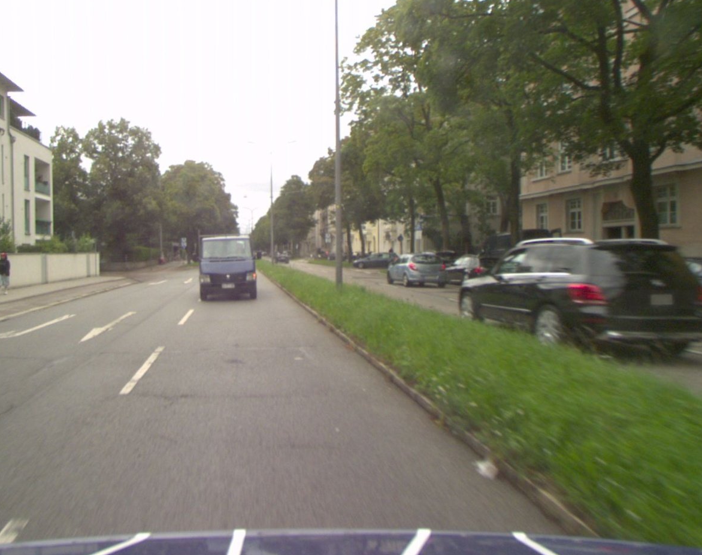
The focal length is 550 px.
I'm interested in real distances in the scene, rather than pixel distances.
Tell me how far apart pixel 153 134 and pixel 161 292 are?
31504mm

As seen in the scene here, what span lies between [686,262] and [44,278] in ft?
89.5

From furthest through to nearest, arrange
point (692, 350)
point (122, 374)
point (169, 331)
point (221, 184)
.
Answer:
point (221, 184) → point (169, 331) → point (122, 374) → point (692, 350)

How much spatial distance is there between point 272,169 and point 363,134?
407 inches

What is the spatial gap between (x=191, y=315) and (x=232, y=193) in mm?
55196

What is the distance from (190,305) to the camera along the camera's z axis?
16.5 meters

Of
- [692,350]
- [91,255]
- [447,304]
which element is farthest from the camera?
[91,255]

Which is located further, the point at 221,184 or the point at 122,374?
the point at 221,184

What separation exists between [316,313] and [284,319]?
897 millimetres

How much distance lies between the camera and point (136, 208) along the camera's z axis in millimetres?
44883

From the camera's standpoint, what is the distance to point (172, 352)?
875 centimetres

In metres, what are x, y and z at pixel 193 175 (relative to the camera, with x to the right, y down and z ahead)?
(-17.94, -11.30, 57.90)

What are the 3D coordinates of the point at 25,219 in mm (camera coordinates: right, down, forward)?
(-20795, -3667, 31053)

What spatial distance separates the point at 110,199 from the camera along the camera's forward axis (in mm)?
45227

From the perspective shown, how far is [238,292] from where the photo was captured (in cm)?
1697

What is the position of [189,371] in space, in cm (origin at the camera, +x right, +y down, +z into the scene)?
(-234, 134, 745)

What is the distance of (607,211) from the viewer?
109ft

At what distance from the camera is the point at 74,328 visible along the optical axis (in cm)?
1189

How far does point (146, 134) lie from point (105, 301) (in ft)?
114

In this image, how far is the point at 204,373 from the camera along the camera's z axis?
7416 mm

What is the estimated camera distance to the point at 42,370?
746 centimetres

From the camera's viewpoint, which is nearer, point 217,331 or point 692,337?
point 692,337
